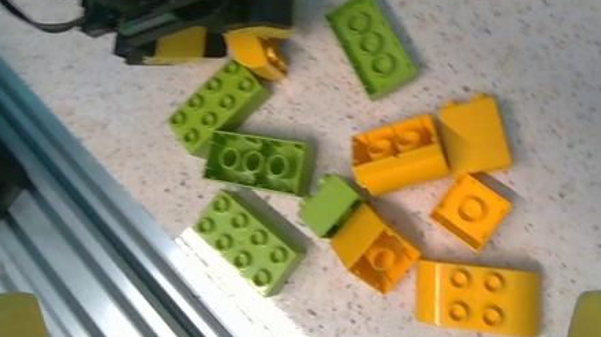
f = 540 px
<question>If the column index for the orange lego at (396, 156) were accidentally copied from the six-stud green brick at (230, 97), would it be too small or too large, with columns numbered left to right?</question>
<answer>too small</answer>
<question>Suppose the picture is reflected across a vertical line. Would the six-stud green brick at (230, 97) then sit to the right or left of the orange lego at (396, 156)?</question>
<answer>right</answer>
